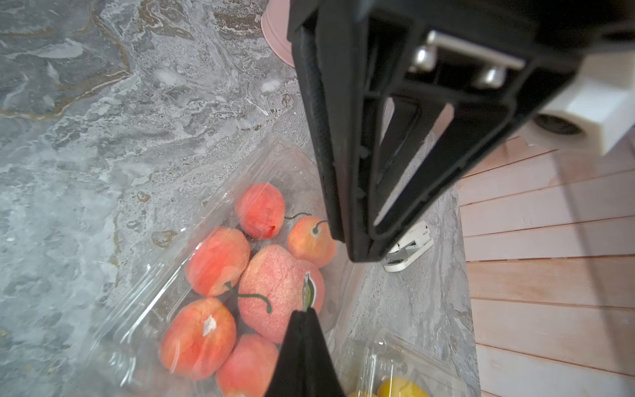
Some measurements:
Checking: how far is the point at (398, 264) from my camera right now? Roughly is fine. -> About 28 centimeters
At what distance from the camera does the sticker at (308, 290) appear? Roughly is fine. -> About 18 centimeters
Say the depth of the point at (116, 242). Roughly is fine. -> About 16 centimeters
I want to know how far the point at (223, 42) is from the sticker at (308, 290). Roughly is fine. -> About 27 centimeters
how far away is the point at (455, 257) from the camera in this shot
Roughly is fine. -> About 42 centimeters
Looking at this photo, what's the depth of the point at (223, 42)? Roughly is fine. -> About 26 centimeters
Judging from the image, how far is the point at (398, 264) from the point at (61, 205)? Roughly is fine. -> About 32 centimeters
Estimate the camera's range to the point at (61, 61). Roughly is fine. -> About 17 centimeters
